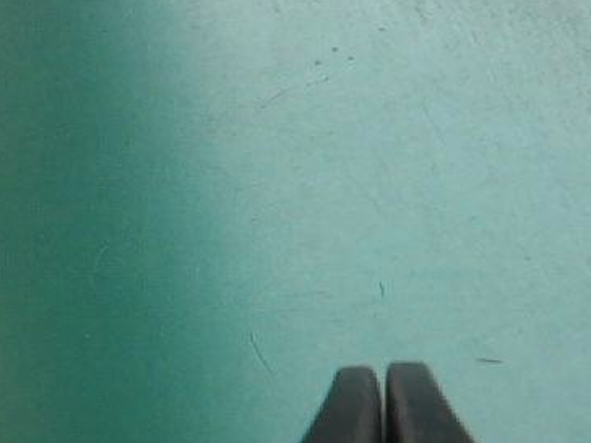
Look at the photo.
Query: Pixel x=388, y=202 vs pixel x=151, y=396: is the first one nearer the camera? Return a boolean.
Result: False
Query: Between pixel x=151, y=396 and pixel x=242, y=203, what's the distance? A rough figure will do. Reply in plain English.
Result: ~94 mm
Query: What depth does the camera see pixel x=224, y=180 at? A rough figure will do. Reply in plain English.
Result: The depth is 361 mm.
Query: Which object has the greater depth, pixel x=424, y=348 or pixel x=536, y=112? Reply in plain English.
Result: It's pixel x=536, y=112.
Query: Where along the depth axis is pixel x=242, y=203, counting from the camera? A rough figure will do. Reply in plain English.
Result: It's about 352 mm away.
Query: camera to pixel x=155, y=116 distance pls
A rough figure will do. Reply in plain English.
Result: Somewhere near 388 mm.
